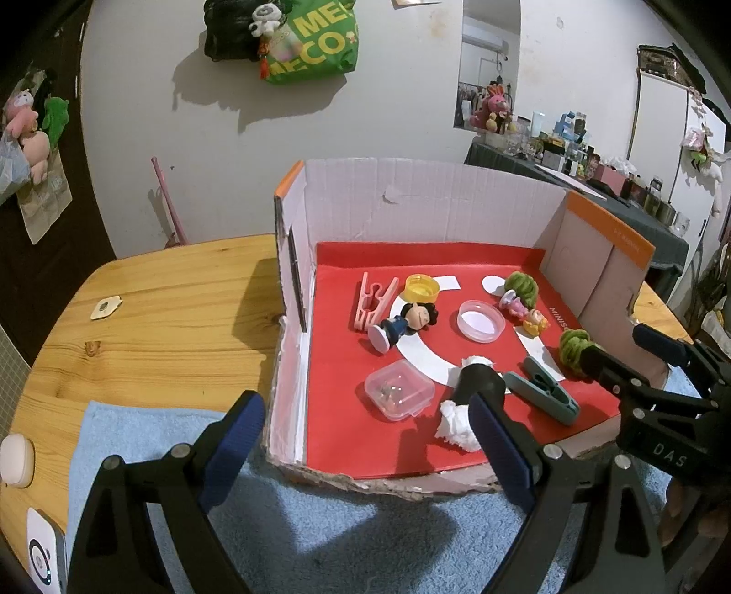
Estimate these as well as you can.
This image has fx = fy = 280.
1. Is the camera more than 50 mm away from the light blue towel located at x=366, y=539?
yes
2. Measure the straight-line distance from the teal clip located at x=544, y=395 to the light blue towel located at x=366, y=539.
approximately 129 mm
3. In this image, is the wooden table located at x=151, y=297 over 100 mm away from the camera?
yes
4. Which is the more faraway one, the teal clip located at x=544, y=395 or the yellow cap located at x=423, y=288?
the yellow cap
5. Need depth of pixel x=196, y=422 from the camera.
approximately 135 mm
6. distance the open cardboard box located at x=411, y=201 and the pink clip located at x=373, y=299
approximately 88 mm
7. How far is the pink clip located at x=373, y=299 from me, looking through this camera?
approximately 218 mm
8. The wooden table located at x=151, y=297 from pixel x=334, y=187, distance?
approximately 214 mm
